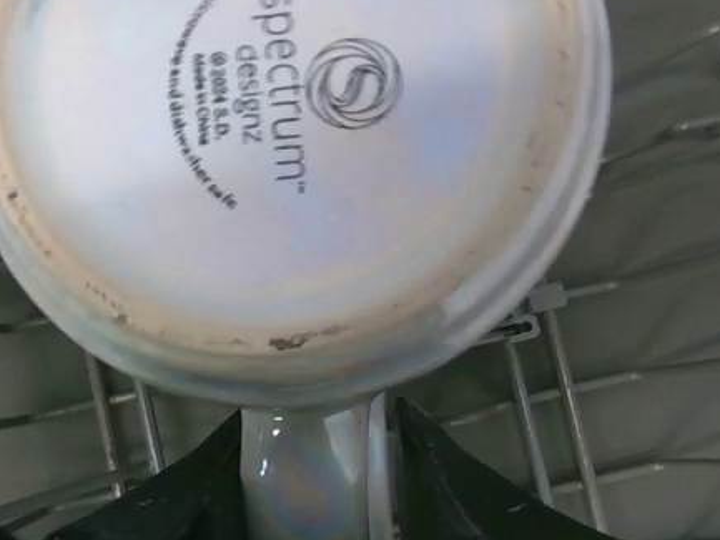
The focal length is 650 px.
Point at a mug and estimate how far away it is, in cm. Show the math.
Position in the image: (278, 165)
Endpoints: (12, 271), (542, 271)
Span in pixels = 542 − 12 = 530 px
Real span ≈ 7.5 cm
Distance from the camera = focal length × real span / span in pixels = 650 × 7.5 / 530 = 9.2 cm
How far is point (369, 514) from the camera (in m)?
0.114
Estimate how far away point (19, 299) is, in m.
0.197
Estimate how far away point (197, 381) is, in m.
0.090
